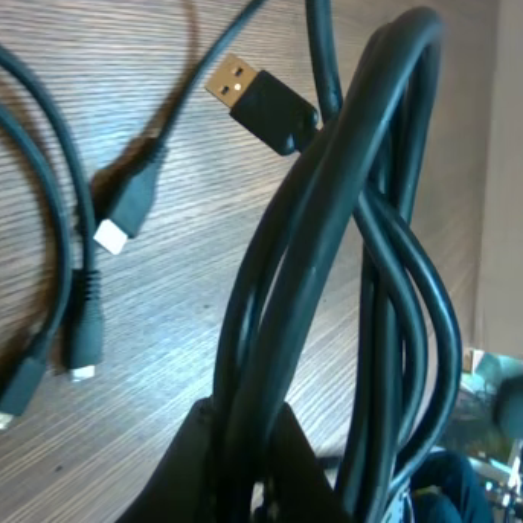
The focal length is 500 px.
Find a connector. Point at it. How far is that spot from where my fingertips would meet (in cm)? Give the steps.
Where the fingertips would meet: at (236, 425), depth ≈ 9.5 cm
Connector: at (134, 192), depth ≈ 20.4 cm
Forward = object depth - fingertip depth = 20.4 - 9.5 = 10.9 cm
Right of the fingertips ≈ -4.3 cm
Down from the fingertips ≈ -5.7 cm
Straight-line distance = sqrt(forward^2 + right^2 + down^2) = sqrt(10.9^2 + (-4.3)^2 + (-5.7)^2) = 13.0 cm
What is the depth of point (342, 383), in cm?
42.4
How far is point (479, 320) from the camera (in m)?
0.879
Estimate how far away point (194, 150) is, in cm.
24.1
